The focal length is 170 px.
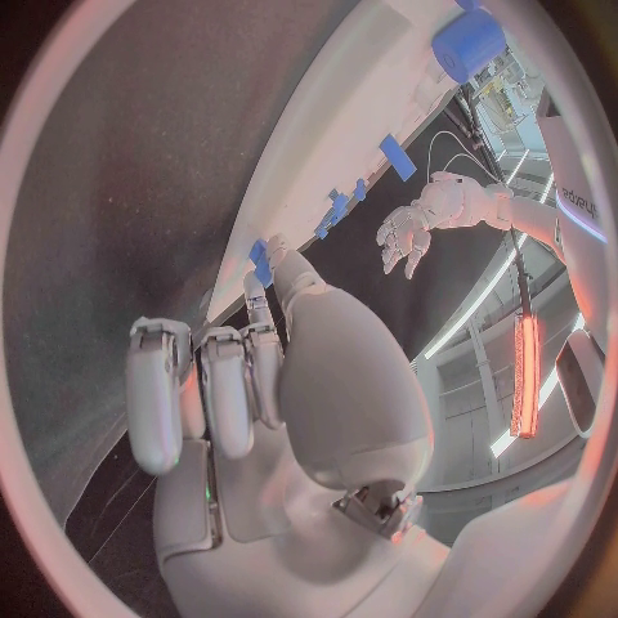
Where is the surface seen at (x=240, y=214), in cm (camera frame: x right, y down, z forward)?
(-3.3, -4.0, 8.3)

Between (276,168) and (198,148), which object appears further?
(276,168)

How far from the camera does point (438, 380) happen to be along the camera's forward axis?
2281mm

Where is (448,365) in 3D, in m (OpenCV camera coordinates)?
(2.493, 0.773, 2.284)

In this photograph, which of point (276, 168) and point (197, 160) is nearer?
point (197, 160)

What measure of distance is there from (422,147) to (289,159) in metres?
0.919

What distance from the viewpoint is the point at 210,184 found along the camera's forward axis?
5.3 cm

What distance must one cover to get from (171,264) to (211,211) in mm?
27

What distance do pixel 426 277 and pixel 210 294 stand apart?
1311mm

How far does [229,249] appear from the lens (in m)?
0.099

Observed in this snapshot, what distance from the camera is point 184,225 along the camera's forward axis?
5.6 cm

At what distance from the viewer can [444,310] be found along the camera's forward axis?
1.089 metres

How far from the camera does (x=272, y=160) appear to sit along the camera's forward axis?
0.062m

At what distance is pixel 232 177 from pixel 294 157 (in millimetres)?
26

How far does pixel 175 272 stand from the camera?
7.1 cm

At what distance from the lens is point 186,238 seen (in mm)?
62

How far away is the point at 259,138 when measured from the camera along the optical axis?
0.053m

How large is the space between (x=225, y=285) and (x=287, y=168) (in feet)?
0.324

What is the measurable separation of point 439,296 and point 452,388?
2.163 meters

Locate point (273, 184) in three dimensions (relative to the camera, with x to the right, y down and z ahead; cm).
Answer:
(-1.3, -4.5, 7.0)
